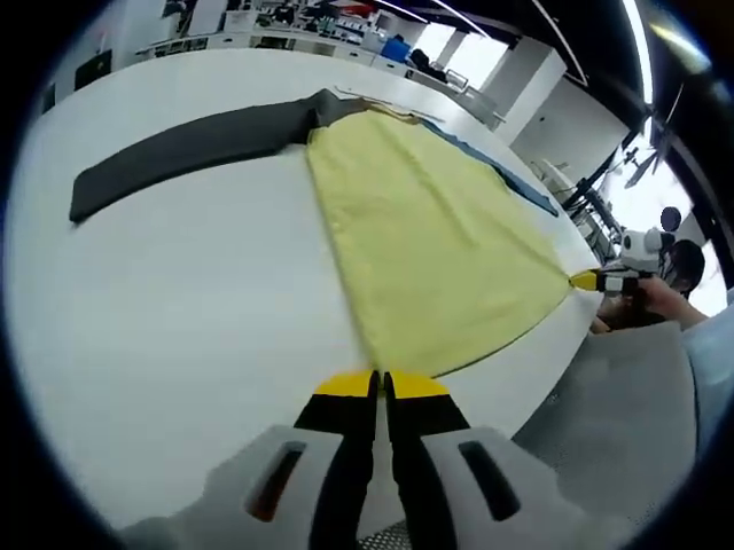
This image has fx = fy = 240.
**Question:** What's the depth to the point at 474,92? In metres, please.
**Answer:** About 2.193 m

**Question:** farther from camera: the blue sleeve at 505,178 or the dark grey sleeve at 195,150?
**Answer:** The blue sleeve

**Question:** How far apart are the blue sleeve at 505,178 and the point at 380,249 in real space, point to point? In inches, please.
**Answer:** About 15.0 in

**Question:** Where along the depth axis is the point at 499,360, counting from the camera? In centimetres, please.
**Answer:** About 16.6 cm

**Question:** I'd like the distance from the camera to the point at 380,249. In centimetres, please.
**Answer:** About 18.1 cm

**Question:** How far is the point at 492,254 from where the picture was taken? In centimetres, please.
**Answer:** About 24.1 cm

